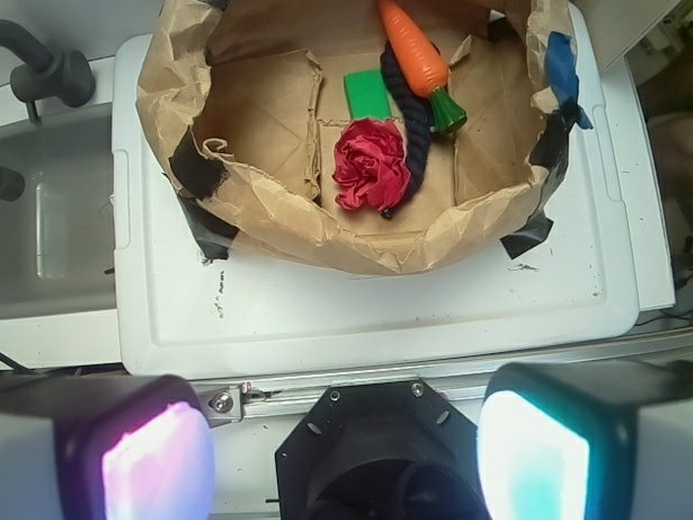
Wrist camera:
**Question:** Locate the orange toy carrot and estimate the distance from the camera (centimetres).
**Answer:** (412, 45), 26.8 cm

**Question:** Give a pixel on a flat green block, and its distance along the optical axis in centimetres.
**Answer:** (367, 93), 28.5 cm

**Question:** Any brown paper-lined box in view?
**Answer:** yes

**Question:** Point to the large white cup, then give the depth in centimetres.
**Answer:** I can't find the large white cup in this picture.

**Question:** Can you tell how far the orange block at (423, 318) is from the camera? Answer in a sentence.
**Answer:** I can't spot any orange block.

